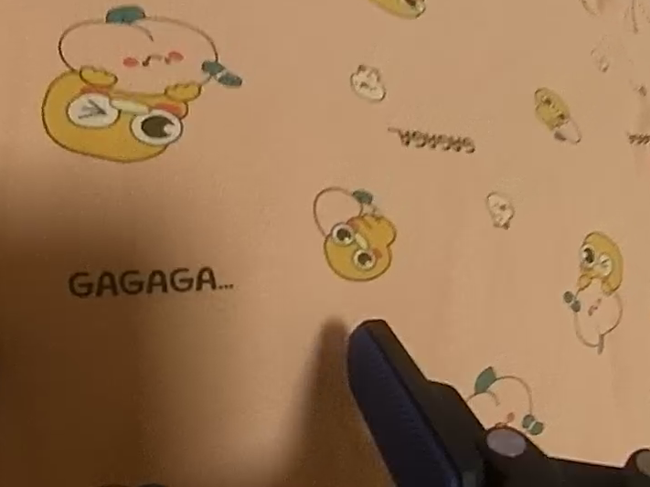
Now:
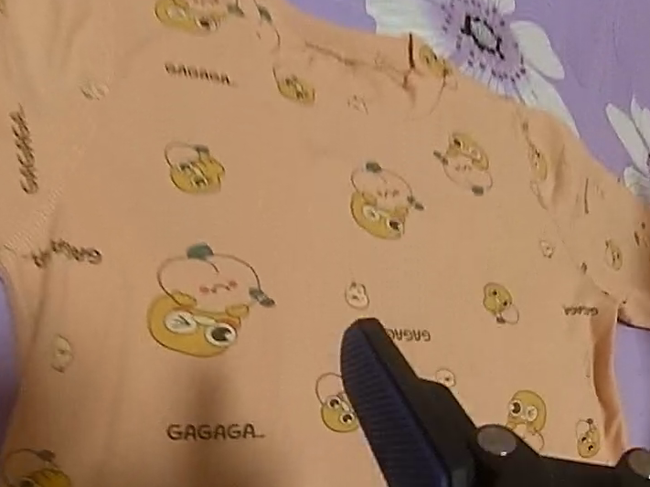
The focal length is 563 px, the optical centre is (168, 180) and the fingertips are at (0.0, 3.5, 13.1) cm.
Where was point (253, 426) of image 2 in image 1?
[213, 270]
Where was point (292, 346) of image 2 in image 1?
[272, 144]
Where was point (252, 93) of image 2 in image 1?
out of view
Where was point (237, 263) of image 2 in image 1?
[183, 29]
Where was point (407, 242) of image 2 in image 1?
[429, 24]
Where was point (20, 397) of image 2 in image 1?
out of view
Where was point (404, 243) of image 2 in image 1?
[425, 24]
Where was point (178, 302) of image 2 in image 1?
[89, 82]
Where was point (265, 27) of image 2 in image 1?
out of view
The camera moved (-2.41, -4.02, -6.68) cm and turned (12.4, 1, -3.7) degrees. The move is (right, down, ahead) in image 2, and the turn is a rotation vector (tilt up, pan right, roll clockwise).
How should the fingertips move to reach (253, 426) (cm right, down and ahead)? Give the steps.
Same point in image 1: (213, 270)
Lens distortion: too large to triangulate
Estimated depth ≈ 18.3 cm
Right of the camera ≈ 3.0 cm
Down from the camera ≈ 8.7 cm
From the fingertips = (right, down, depth) - fingertips = (3.0, 8.7, 18.3) - (0.0, 3.5, 13.1) = (3.0, 5.2, 5.2) cm
Would closing now pinch that exact spot? no
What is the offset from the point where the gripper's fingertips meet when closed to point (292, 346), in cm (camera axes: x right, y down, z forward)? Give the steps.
Same point in image 1: (272, 144)
Lens distortion: too large to triangulate
Estimated depth ≈ 20.5 cm
Right of the camera ≈ 4.7 cm
Down from the camera ≈ 6.4 cm
From the fingertips = (right, down, depth) - fingertips = (4.7, 6.4, 20.5) - (0.0, 3.5, 13.1) = (4.7, 2.9, 7.4) cm
Would closing now pinch that exact spot? no
